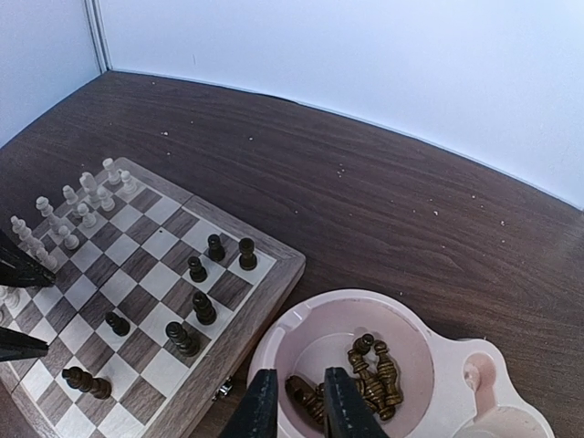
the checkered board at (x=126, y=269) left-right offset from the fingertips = Left: 16 centimetres.
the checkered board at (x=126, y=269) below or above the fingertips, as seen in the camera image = Above.
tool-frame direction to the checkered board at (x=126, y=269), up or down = Down.
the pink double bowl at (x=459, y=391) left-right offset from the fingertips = Right: 12 centimetres.
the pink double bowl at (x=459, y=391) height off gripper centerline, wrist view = Down: 11 centimetres.
